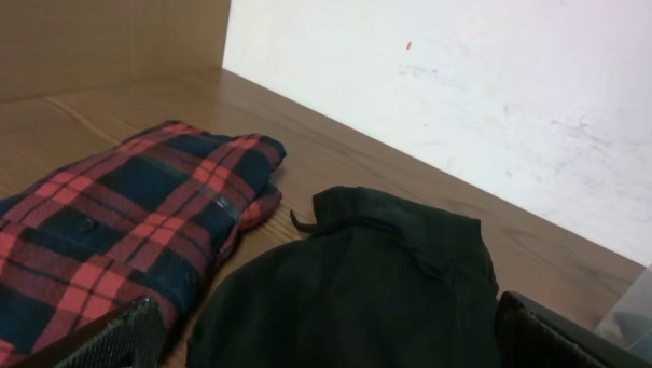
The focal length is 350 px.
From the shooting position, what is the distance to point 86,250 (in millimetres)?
219

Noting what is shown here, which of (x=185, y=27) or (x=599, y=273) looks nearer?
(x=599, y=273)

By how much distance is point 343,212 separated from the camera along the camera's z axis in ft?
1.196

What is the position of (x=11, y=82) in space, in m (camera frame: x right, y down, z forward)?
(-0.379, -0.122, 0.413)

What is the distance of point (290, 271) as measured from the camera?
27.4 centimetres

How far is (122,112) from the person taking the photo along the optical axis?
1.543 ft

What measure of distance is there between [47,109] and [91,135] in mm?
79

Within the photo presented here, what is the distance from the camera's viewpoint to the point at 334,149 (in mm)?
558

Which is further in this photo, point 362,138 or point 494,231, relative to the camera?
point 362,138

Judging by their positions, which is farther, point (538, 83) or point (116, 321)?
point (538, 83)

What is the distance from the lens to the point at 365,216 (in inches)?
13.29

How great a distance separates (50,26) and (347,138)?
43.3cm

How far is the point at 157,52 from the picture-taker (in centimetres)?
57.5

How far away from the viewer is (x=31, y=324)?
0.196 meters

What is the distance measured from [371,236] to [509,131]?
36.9 centimetres

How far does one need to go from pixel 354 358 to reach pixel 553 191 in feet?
1.633

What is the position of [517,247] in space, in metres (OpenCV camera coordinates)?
(0.259, 0.086, 0.471)
